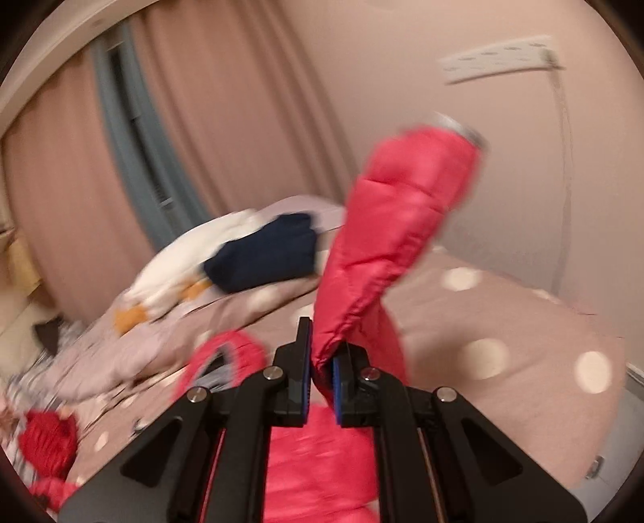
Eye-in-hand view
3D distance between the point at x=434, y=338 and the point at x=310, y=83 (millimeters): 1456
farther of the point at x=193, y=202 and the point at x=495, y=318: point at x=193, y=202
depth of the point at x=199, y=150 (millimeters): 1114
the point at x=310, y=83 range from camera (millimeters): 1177
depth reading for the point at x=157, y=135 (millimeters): 989
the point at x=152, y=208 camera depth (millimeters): 1121
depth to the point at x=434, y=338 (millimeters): 376
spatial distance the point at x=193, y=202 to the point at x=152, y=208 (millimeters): 255
